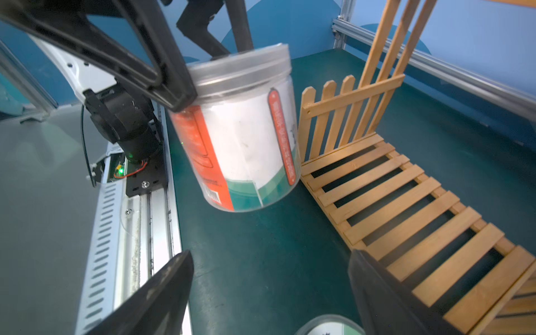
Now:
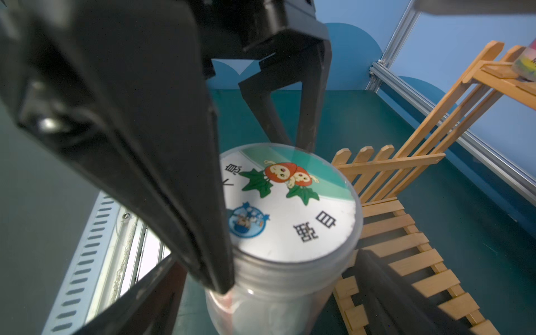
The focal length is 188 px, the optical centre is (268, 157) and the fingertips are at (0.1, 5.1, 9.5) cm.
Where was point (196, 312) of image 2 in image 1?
[212, 270]
